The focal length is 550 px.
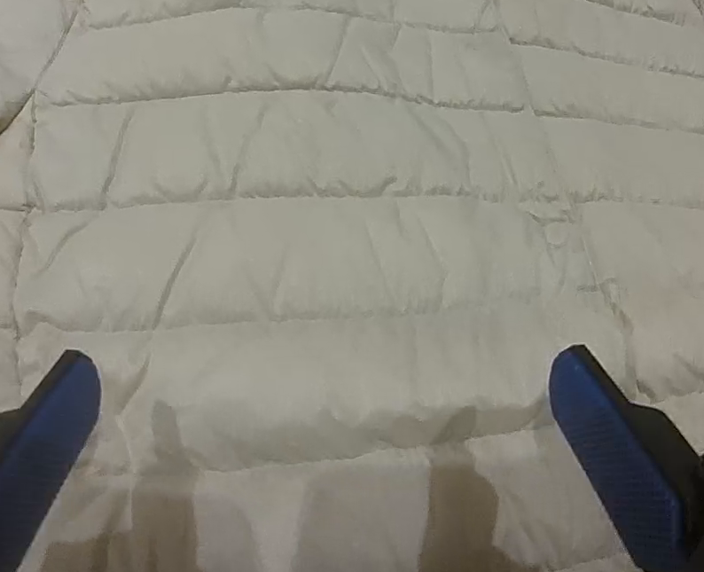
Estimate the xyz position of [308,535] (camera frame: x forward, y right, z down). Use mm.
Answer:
(134, -11, 67)

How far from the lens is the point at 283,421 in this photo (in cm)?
14.4

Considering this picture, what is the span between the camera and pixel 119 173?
171 mm

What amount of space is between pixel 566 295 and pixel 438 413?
0.208 ft

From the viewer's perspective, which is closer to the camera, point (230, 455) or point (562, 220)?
point (230, 455)

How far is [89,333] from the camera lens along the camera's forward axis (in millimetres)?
149

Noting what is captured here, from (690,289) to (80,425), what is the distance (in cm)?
21.0

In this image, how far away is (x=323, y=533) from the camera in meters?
0.135

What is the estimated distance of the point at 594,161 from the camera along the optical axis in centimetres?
21.3

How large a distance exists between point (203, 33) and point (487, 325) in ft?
0.507

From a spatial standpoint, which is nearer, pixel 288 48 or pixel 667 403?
pixel 667 403

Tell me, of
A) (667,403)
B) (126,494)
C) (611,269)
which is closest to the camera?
(126,494)

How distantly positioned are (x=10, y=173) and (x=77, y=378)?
10.7cm

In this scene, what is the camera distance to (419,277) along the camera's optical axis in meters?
0.170

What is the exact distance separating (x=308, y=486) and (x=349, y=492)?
11 millimetres

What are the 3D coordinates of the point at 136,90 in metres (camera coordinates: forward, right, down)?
(0.184, -0.081, -0.072)

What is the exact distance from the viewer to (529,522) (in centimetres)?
14.1

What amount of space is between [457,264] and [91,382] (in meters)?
0.115

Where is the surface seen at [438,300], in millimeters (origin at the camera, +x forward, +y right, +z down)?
(168, 27, 5)

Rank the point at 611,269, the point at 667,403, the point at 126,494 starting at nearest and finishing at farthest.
1. the point at 126,494
2. the point at 667,403
3. the point at 611,269

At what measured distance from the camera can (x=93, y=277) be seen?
0.156 metres

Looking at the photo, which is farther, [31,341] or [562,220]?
[562,220]

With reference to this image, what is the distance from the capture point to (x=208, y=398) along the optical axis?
0.476 ft
